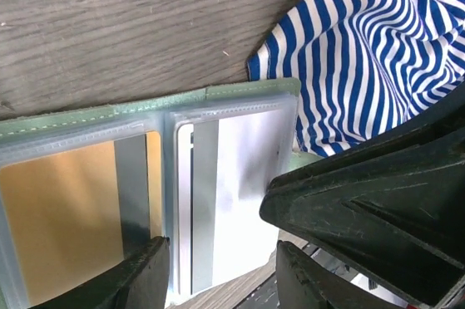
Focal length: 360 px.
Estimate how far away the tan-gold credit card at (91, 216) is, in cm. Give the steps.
Real size: about 5.2 cm
Edges: (11, 237), (162, 199)
Apparent size = sqrt((162 - 11)^2 + (237 - 199)^2) = 156 px
Depth = focal length * real size / apparent size = 360 * 5.2 / 156 = 12.0 cm
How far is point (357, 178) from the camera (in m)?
0.14
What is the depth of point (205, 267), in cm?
17.3
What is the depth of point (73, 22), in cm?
10.4
